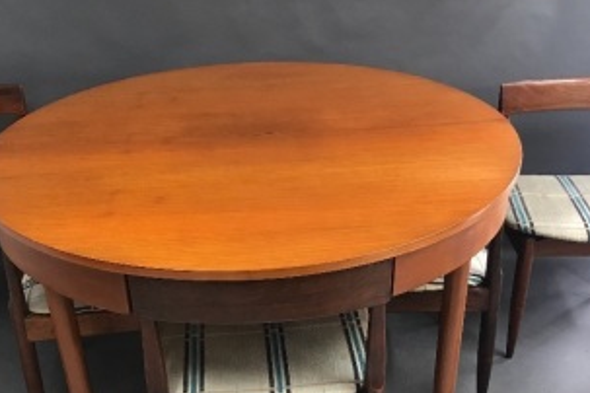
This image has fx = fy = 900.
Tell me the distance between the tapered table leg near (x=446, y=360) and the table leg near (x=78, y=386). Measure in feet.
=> 2.7
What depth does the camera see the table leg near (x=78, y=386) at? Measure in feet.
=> 6.6
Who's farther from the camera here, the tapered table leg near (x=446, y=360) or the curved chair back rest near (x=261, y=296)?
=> tapered table leg
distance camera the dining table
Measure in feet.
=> 5.9
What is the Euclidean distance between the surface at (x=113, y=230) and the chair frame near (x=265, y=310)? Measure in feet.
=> 1.1
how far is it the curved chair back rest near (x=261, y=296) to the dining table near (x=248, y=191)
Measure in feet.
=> 0.9
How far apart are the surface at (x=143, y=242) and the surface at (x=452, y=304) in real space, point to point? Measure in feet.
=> 2.3
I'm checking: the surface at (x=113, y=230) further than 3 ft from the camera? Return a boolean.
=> true
